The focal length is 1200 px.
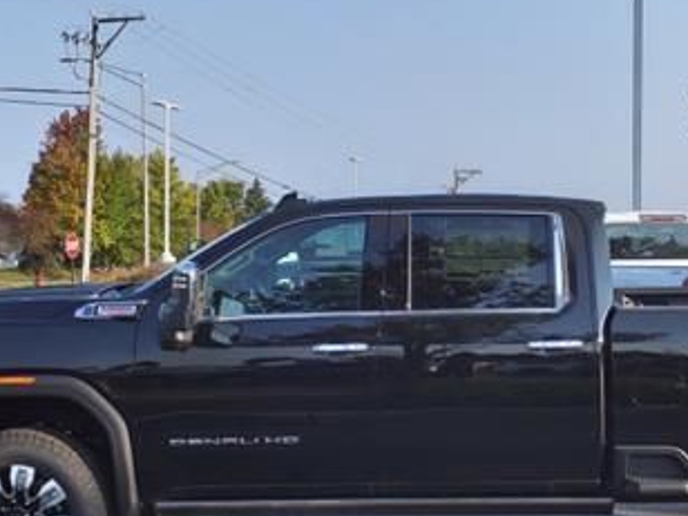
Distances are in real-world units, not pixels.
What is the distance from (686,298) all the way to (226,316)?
2.52m

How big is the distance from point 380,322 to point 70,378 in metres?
1.46

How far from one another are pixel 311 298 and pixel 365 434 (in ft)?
2.29

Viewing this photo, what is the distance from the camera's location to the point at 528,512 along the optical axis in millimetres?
5538

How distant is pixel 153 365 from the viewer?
18.6ft

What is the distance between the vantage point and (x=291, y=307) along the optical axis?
573 cm

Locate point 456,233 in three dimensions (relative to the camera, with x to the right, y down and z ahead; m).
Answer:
(0.55, -0.12, 5.79)

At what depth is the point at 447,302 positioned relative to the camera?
5.67 meters

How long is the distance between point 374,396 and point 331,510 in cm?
56

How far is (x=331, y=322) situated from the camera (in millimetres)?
5660

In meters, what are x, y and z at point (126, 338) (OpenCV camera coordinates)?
(-1.01, 0.38, 5.72)

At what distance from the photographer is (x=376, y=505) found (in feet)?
18.4

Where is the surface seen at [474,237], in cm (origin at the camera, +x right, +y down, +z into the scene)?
(63, -10, 578)

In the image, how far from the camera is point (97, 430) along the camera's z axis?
5972 mm

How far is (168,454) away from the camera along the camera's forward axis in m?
5.70

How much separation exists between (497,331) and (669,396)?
2.76ft

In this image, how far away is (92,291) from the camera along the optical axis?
636 cm

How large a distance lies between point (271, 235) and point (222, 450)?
1.03 metres
